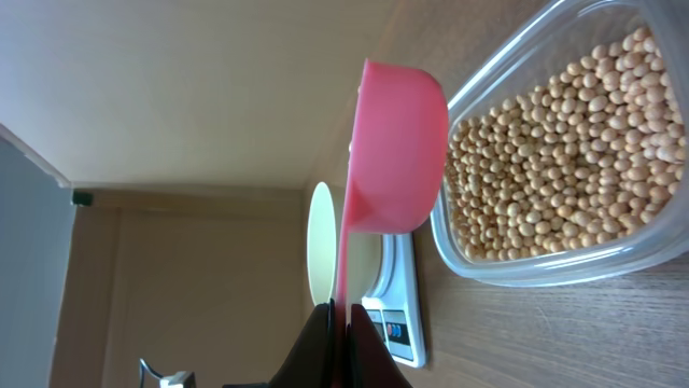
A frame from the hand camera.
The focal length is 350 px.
[request] From the camera, how far is point (469, 82)?
[reply] Around 20.8 cm.
[request] Measure how far point (380, 247) and point (601, 212) are from each other.
[reply] Around 26.9 cm.
[request] How far is point (601, 212) from where the picture was taken?
[reply] Around 16.3 cm.
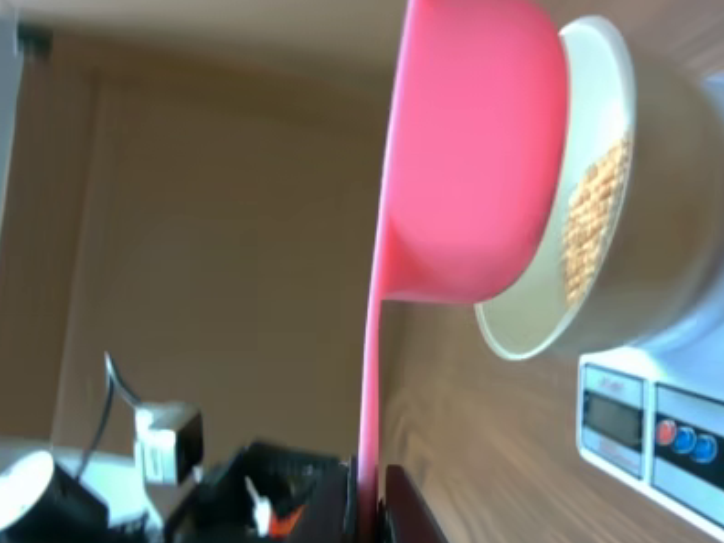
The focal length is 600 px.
[request] From the camera, how far is point (42, 401)?
[reply] Around 104.6 cm.
[request] Measure how far point (556, 540) and point (549, 300) are from each other.
[reply] Around 18.7 cm.
[request] How far is point (487, 527) from where the picture was taken?
[reply] Around 54.2 cm.
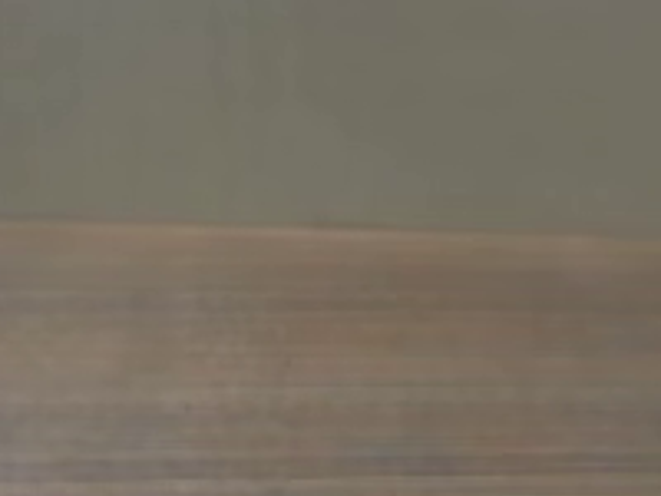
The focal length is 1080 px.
[request] From the camera, how far is point (117, 110)?
[reply] Around 60.3 cm.
[request] Measure how far point (120, 233) and point (44, 315) are from each other.
[reply] Around 10.3 cm.
[request] How far is point (47, 71) from where the picture was taken?
[reply] Around 59.7 cm.
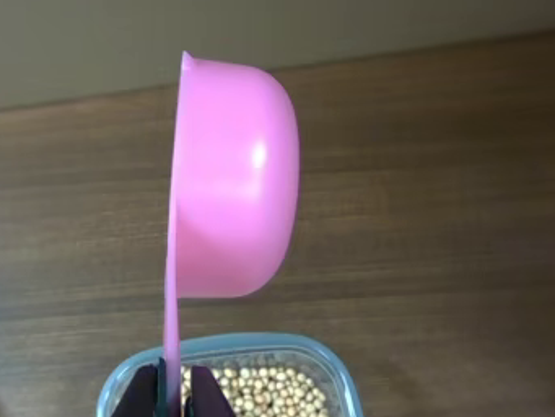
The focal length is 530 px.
[request] From the camera, how far is point (49, 233)?
[reply] Around 44.6 cm.
[request] Measure how far point (253, 416) and point (474, 266) are from each other.
[reply] Around 22.0 cm.
[request] How far is point (409, 411) from where the picture was taken?
[reply] Around 39.9 cm.
